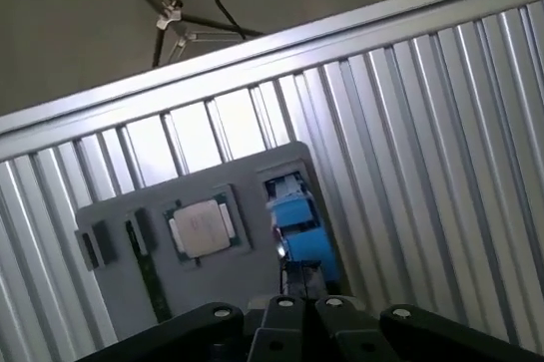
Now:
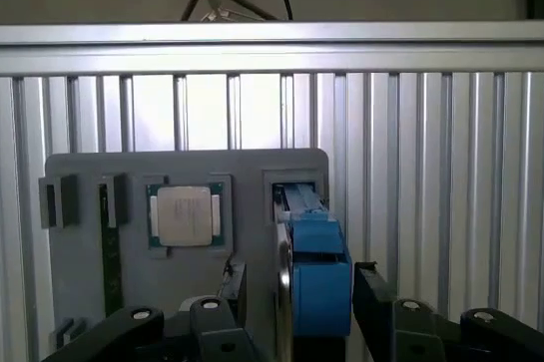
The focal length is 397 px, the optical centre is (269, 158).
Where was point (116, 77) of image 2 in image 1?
[112, 129]
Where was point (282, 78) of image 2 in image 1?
[251, 90]
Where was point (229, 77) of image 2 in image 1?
[206, 102]
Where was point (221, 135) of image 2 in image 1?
[213, 152]
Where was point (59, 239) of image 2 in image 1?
[104, 277]
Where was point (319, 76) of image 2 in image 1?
[281, 80]
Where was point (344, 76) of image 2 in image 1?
[302, 74]
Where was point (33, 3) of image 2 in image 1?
[15, 77]
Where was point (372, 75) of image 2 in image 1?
[325, 66]
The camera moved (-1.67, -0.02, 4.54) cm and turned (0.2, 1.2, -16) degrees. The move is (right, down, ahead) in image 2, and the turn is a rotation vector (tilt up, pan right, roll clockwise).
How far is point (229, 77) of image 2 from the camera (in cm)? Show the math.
Same point in image 1: (206, 102)
Lens distortion: small
Without the rotation = (206, 102) rotated by (-0.2, -1.2, 16) degrees = (215, 87)
Shift in x = 215 − 229 = -14 px
Pixels from centre = 215 − 269 = -54 px
Depth = (focal length × move right − pixels from centre × move ahead) / shift = (397 × (-1.67) − (-54) × 4.54) / (-14) = (-662.99 − (-245.16)) / (-14) = -417.83 / (-14) = 29.8 cm
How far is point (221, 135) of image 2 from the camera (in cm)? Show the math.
Same point in image 1: (213, 152)
Lens distortion: small
Without the rotation = (213, 152) rotated by (-0.2, -1.2, 16) degrees = (208, 137)
Shift in x = 208 − 221 = -13 px
Pixels from centre = 208 − 269 = -61 px
Depth = (focal length × move right − pixels from centre × move ahead) / shift = (397 × (-1.67) − (-61) × 4.54) / (-13) = (-662.99 − (-276.94)) / (-13) = -386.05 / (-13) = 29.7 cm
